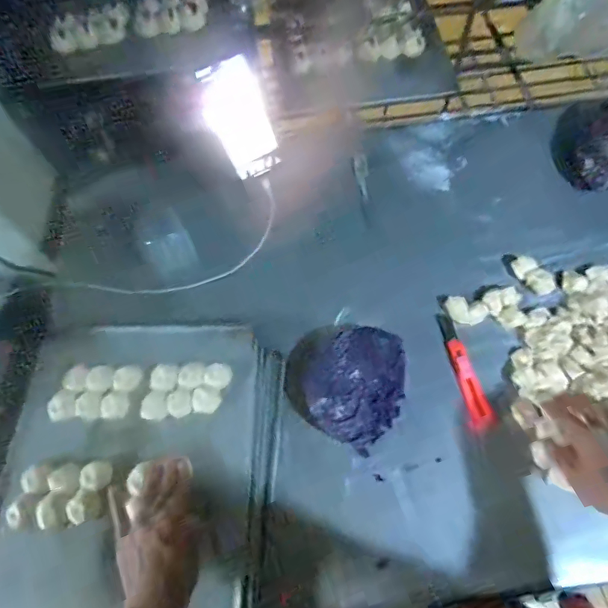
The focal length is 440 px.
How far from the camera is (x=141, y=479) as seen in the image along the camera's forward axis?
55.9 cm

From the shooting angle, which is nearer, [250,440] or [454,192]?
[250,440]

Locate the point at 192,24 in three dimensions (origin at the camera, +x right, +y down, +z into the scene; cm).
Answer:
(-18.0, -45.1, 70.9)

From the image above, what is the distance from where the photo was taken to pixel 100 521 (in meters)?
0.549

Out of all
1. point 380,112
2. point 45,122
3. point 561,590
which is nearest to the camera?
point 561,590

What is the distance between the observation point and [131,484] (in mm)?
555

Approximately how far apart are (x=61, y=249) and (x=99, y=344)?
0.843 feet

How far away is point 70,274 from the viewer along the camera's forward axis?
31.42 inches

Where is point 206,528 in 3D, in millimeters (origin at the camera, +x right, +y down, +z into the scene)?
(-118, 272, 531)

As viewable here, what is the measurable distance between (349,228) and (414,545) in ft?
1.718

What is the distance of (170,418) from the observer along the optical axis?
0.603m

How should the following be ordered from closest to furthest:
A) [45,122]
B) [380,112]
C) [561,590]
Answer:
[561,590], [45,122], [380,112]

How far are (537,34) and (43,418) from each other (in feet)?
3.210

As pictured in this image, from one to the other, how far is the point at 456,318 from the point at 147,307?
1.703 ft

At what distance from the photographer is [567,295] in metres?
0.686

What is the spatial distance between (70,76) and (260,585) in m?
0.812

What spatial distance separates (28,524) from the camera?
53.8 centimetres

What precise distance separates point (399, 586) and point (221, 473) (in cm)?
26.3

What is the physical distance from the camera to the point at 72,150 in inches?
30.44

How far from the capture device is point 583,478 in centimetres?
49.1

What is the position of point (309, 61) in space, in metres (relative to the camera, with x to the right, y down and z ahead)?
(0.011, -0.448, 0.812)
